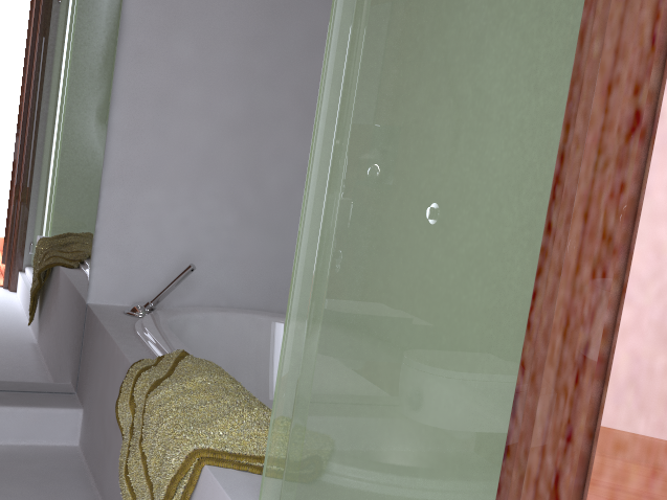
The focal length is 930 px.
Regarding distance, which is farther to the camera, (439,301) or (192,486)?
(192,486)

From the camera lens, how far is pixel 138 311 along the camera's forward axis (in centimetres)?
312

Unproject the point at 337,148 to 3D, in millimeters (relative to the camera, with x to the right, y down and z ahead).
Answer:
(6, -167, 1519)

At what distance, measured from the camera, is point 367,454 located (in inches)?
52.0

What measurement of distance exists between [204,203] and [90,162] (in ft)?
1.42

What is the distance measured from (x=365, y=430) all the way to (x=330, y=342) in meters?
0.19

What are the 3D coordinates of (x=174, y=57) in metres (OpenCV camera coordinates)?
(-0.55, -0.67, 3.20)

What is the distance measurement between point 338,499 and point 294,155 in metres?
2.17

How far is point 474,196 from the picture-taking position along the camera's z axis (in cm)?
113

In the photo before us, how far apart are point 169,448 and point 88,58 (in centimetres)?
161

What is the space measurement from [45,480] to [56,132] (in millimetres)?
1130

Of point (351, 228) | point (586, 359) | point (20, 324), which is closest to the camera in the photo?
point (586, 359)

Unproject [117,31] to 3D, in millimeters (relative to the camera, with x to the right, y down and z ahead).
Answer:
(-722, -730, 3092)

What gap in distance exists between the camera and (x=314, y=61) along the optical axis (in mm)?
3405

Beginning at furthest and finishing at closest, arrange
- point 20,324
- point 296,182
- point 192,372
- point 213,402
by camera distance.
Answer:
point 296,182 > point 20,324 > point 192,372 > point 213,402

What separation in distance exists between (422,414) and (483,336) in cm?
17

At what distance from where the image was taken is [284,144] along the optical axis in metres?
3.41

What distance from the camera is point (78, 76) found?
306cm

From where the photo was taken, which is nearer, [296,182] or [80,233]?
[80,233]

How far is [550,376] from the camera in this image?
0.76 metres

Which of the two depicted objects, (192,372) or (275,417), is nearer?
(275,417)

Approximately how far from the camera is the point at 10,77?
9.78 feet

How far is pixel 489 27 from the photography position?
114cm
